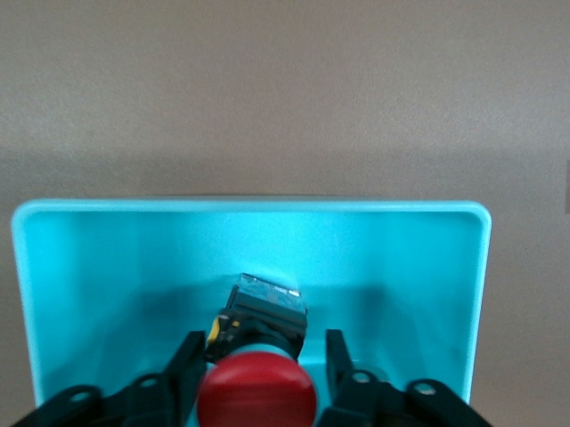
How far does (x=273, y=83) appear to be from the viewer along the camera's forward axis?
0.162 m

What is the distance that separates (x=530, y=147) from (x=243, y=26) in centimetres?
15.5

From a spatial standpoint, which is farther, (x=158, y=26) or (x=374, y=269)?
(x=374, y=269)

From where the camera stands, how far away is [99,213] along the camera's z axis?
133mm

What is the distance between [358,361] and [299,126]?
129mm

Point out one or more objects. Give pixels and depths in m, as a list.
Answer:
- cyan box (107, 258): 0.142 m
- red button (256, 391): 0.101 m

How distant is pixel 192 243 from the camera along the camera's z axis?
173 millimetres

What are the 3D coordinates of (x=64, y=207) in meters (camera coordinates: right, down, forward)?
(-0.064, -0.003, 0.098)

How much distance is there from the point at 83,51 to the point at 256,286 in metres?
0.133

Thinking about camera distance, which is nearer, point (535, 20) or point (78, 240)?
point (78, 240)

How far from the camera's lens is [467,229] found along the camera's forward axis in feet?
0.375

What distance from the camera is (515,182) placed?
0.179 meters

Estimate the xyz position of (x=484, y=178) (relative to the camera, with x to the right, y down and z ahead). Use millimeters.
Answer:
(102, -20, 178)

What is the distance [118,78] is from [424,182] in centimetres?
15.5

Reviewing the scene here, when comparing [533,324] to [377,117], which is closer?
[377,117]

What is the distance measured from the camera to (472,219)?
0.110 meters

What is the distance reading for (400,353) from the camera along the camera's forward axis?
166 mm

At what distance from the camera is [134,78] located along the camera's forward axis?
0.157 metres
